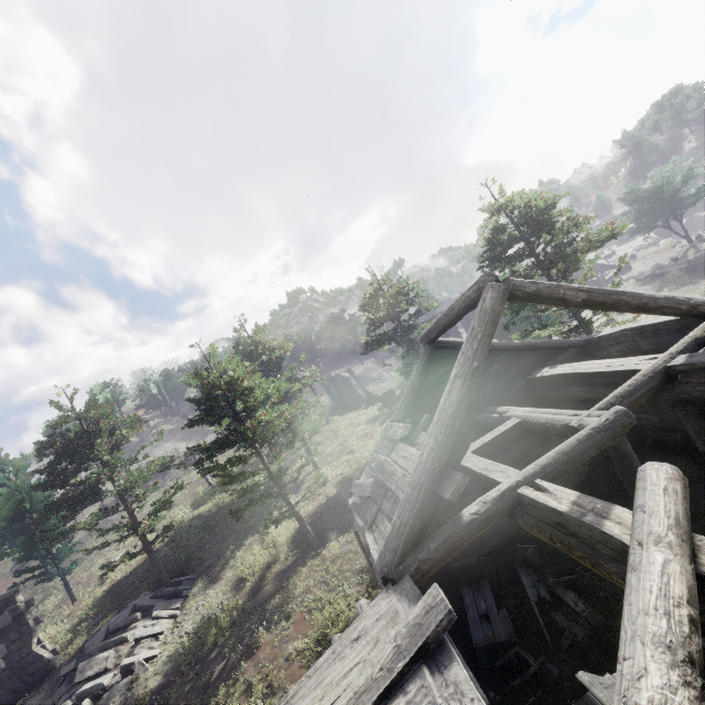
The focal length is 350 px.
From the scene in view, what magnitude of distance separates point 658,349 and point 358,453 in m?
18.7

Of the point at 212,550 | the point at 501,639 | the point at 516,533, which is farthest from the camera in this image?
the point at 212,550

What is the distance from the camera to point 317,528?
52.4 ft

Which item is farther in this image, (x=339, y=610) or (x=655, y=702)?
(x=339, y=610)

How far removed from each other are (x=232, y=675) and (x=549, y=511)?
11012 millimetres

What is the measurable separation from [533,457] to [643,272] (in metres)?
40.9

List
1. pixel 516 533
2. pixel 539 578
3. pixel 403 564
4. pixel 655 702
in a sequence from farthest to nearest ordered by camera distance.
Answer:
1. pixel 516 533
2. pixel 539 578
3. pixel 403 564
4. pixel 655 702

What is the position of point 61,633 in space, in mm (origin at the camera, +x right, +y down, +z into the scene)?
(-16131, 15582, 19516)

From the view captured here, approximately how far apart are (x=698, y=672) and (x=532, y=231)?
57.5ft

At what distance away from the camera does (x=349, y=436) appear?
97.1ft

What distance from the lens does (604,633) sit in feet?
21.4

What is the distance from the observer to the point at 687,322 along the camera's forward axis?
27.3 feet

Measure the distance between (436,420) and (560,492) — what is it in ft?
6.41

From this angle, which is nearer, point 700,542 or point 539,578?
point 700,542

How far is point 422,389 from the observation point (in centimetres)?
1077

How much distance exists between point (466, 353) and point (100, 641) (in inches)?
777

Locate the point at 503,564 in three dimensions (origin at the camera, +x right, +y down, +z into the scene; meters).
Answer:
(4.20, 5.87, 9.77)

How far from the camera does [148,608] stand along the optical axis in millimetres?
15836

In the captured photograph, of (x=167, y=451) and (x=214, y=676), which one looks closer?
(x=214, y=676)

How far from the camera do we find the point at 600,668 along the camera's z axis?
21.6ft

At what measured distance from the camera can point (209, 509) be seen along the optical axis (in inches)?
1066

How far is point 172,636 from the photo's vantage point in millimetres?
14117

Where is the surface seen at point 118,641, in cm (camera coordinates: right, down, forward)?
(-950, 1174, 1431)
